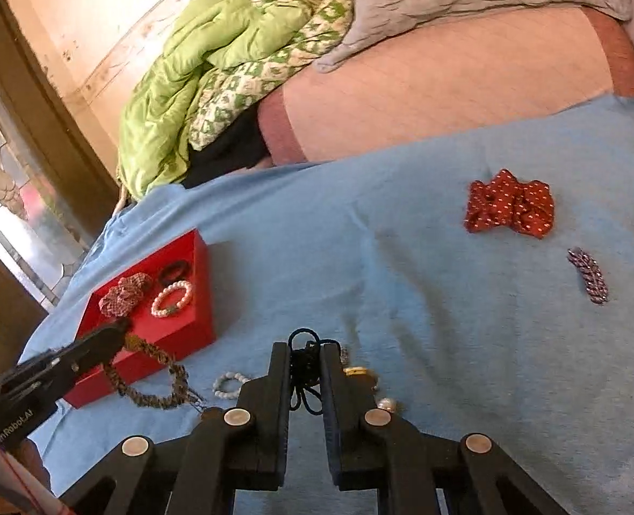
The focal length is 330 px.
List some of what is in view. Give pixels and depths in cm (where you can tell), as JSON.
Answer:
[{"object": "black cord necklace", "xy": [306, 369]}, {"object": "red polka-dot bow", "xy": [510, 210], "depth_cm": 25.4}]

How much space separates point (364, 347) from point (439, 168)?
0.923ft

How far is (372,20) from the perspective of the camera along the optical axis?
1.474 ft

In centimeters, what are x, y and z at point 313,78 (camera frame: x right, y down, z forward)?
(-0.3, -34.3, 56.5)

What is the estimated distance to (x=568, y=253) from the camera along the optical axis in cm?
22.0

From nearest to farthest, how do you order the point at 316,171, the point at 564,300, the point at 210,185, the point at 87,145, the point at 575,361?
1. the point at 575,361
2. the point at 564,300
3. the point at 316,171
4. the point at 210,185
5. the point at 87,145

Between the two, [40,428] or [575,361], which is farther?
[40,428]

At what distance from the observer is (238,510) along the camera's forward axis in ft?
0.551

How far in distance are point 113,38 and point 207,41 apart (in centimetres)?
62.0

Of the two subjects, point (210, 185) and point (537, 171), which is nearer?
point (537, 171)

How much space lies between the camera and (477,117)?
1.565 feet

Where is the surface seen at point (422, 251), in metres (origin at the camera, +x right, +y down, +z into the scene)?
(0.101, -0.006, 0.303)

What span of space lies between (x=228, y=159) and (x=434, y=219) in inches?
22.32

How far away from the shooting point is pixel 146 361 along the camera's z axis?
313 millimetres

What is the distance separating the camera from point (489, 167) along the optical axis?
36.4 cm

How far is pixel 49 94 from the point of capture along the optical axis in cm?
88.1

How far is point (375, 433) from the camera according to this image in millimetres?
69

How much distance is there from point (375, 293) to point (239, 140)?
57.4 centimetres
